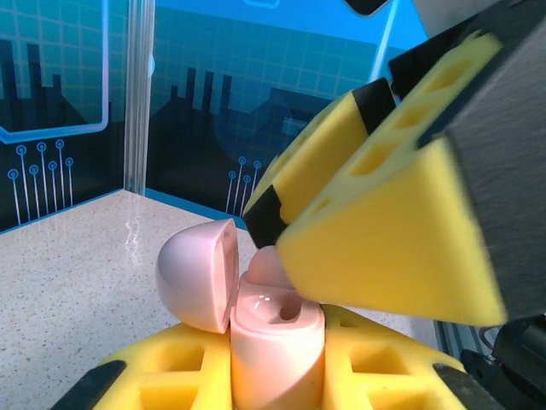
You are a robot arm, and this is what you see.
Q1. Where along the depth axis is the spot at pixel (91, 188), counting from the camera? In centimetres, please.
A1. Somewhere near 73.1 centimetres.

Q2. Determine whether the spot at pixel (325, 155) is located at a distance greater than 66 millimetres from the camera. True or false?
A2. true

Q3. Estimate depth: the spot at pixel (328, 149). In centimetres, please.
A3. I'd say 12.1 centimetres.

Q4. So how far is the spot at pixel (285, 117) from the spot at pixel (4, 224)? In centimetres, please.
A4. About 54.7 centimetres.

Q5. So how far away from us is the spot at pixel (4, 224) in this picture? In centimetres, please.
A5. 57.1 centimetres.

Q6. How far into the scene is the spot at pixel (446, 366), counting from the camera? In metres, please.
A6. It's 0.061 metres away.

